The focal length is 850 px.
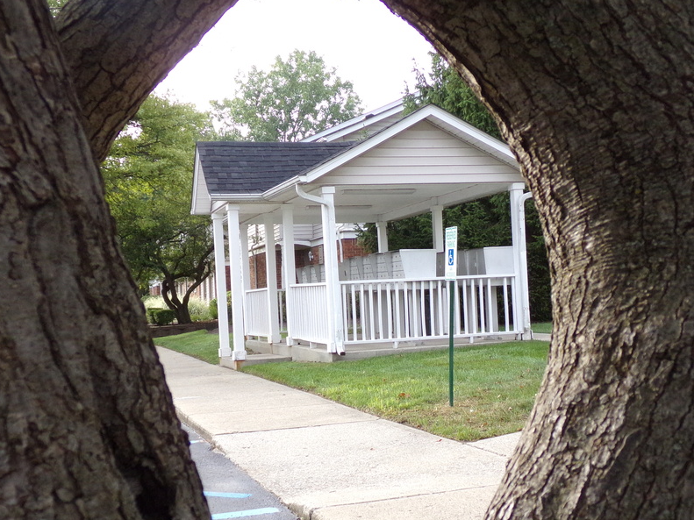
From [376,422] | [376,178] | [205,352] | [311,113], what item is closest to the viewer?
[376,422]

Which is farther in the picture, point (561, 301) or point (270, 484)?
point (270, 484)

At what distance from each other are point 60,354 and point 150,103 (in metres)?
25.7

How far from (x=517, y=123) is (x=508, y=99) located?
0.23 feet

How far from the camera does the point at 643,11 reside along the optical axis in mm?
1863

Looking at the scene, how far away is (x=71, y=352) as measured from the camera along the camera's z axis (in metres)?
1.30

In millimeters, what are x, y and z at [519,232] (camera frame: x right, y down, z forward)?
(2979, -467, 14658)

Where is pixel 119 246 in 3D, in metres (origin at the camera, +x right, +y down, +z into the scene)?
(-0.39, -0.02, 1.46)

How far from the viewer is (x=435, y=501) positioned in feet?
17.7

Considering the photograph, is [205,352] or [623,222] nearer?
[623,222]

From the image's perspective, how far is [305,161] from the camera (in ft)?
53.3

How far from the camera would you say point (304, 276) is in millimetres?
17484

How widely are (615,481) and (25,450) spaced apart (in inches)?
49.0

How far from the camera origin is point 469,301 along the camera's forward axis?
1587cm

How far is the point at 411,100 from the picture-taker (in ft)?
76.5

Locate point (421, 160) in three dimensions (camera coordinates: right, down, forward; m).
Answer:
(1.22, -1.63, 13.91)

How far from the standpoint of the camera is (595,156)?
1.99 metres

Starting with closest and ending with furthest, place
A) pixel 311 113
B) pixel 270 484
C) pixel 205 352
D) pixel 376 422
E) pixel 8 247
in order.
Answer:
pixel 8 247
pixel 270 484
pixel 376 422
pixel 205 352
pixel 311 113

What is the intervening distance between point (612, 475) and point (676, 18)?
3.31 feet

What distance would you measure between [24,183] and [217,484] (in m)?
5.54

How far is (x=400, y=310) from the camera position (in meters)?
14.7

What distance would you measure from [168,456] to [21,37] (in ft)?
2.35

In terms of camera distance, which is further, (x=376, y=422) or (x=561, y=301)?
(x=376, y=422)
